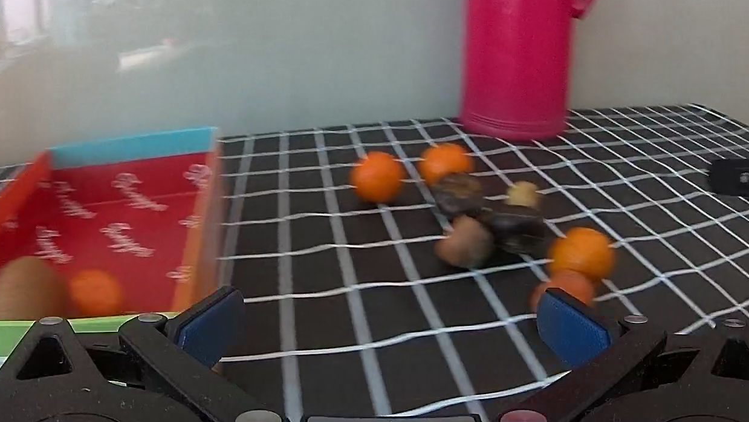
Query: Is the breadth of the orange fruit at (376, 175) smaller than 0.03 m? Reply YES or NO.
Result: NO
Query: Do you think the orange fruit at (376, 175) or the small orange at (584, 251) is closer to the camera? Use a full sentence.
Result: Of the orange fruit at (376, 175) and the small orange at (584, 251), the shallower in depth is the small orange.
Query: How far from the orange fruit at (376, 175) is the small orange at (584, 251)? Use a full sentence.
Result: The 3D distance between the small orange at (584, 251) and the orange fruit at (376, 175) comes to 0.165 m.
